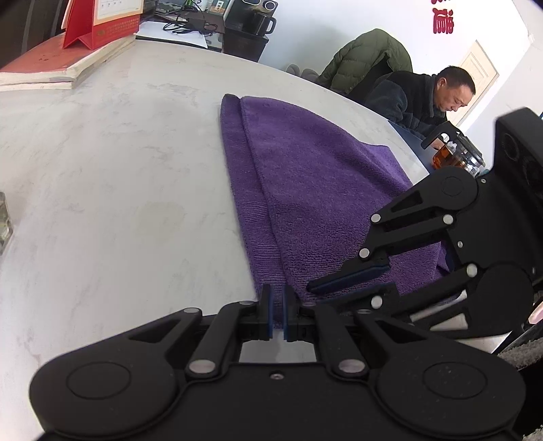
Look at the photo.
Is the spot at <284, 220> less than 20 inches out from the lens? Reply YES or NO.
YES
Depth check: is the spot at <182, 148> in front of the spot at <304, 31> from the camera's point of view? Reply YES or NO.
YES
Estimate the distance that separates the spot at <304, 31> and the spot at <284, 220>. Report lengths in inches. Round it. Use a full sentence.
The actual distance between the spot at <304, 31> and the spot at <284, 220> is close to 81 inches.
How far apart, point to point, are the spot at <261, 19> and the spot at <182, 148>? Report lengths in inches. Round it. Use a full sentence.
The distance separating the spot at <261, 19> and the spot at <182, 148> is roughly 67 inches.
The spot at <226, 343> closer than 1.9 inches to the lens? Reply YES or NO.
NO
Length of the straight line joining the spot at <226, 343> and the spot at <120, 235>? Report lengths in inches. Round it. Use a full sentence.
The spot at <226, 343> and the spot at <120, 235> sit about 5 inches from each other.
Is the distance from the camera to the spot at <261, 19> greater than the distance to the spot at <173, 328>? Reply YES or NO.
YES
